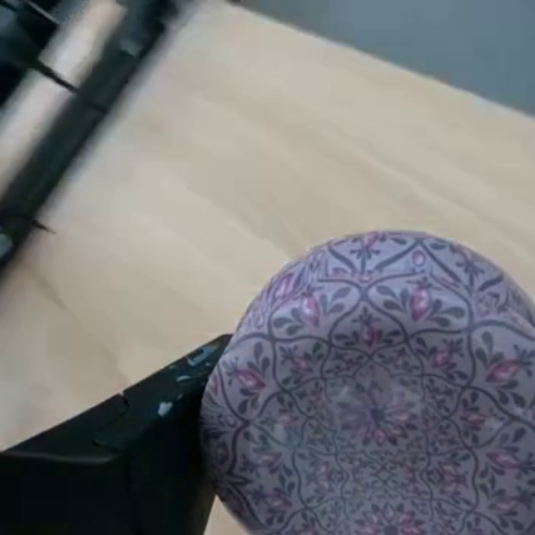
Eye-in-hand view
fingers to the lavender patterned puck how far
I need it in inches. Number only.
1.4
